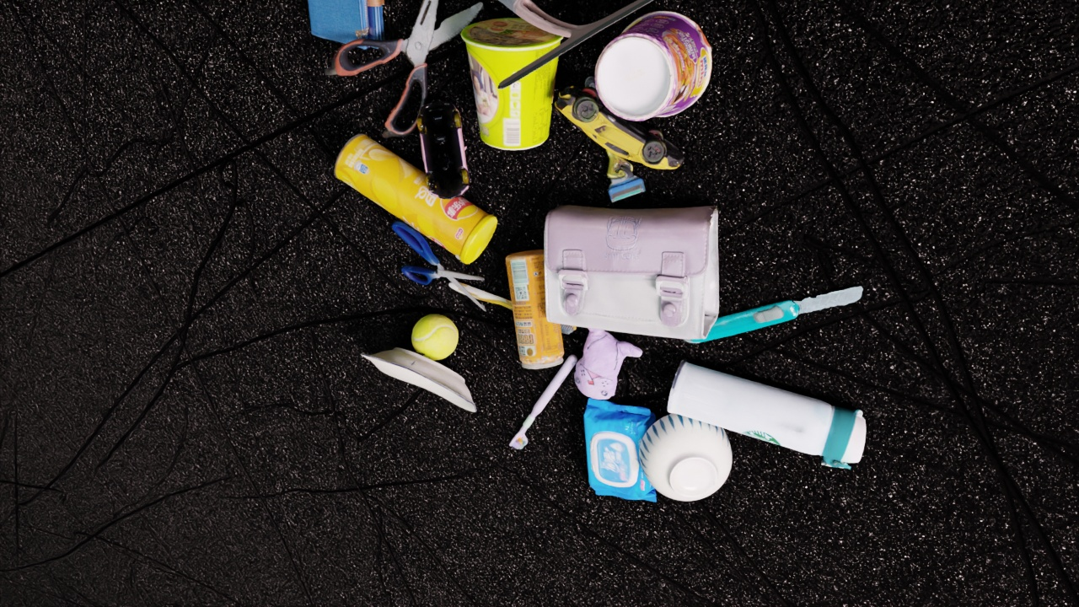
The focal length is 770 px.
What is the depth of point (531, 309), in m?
0.956
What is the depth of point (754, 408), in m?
0.885
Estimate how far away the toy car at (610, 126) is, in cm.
83.8
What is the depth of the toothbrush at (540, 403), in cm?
108.4
